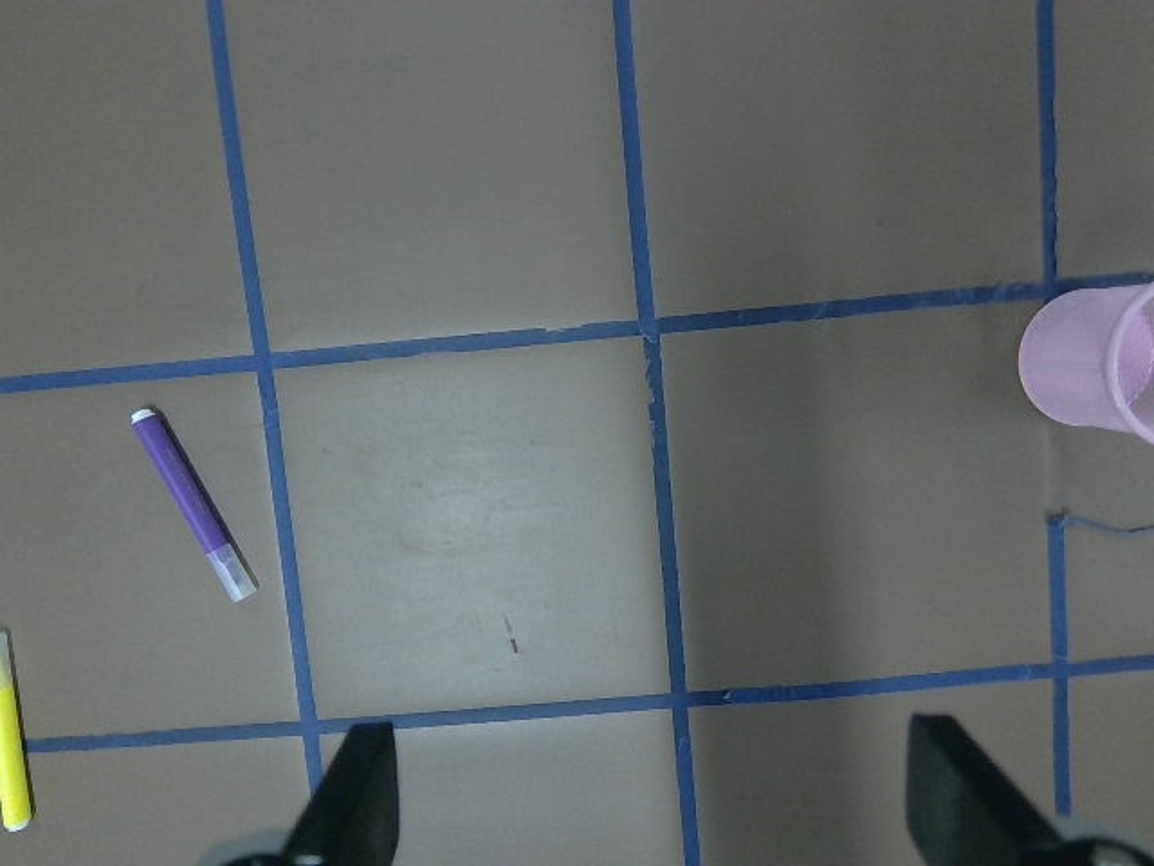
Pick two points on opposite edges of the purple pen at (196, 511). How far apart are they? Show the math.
Real size ≈ 13.4 cm
Edges: (140, 410), (245, 597)
Apparent size = √((245 - 140)² + (597 - 410)²) = 214 px
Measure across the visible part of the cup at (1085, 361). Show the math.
Real size ≈ 7.9 cm
Edges: (1085, 289), (1085, 426)
Apparent size = 426 - 289 = 137 px
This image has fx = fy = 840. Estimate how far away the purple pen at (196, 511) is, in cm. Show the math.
Depth = focal length · real size / apparent size = 840 · 13.4 / 214 = 52.6 cm
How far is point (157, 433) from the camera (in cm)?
52.2
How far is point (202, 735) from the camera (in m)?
0.551
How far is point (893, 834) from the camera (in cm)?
54.3
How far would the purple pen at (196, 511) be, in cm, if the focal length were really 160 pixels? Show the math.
Depth = focal length · real size / apparent size = 160 · 13.4 / 214 = 10.0 cm
